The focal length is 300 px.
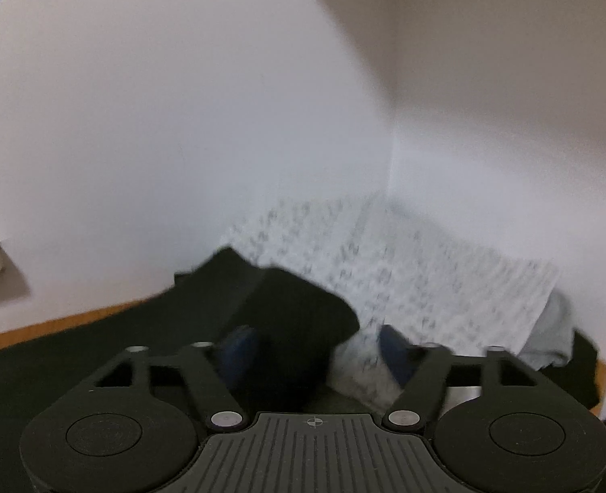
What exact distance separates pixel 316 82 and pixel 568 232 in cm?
38.8

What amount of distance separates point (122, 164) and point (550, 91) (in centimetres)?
47.1

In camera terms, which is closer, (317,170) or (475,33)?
(475,33)

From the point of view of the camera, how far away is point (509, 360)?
73 millimetres

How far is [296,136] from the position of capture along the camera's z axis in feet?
1.403

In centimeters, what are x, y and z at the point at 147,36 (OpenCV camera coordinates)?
(-18.9, -25.3, 26.2)

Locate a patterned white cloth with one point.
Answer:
(411, 264)

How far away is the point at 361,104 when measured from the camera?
0.427m

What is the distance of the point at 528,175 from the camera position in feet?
0.831

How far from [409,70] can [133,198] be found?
0.406 meters

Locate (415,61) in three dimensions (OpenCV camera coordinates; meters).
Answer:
(0.154, -0.265, 0.351)

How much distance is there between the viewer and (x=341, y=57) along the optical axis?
398 millimetres

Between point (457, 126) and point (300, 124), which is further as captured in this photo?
point (300, 124)

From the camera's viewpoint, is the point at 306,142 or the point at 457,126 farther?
the point at 306,142

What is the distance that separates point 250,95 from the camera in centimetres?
37.0

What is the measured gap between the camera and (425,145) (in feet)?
1.236

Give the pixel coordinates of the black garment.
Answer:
[294, 320]

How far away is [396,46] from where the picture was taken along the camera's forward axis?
1.212ft
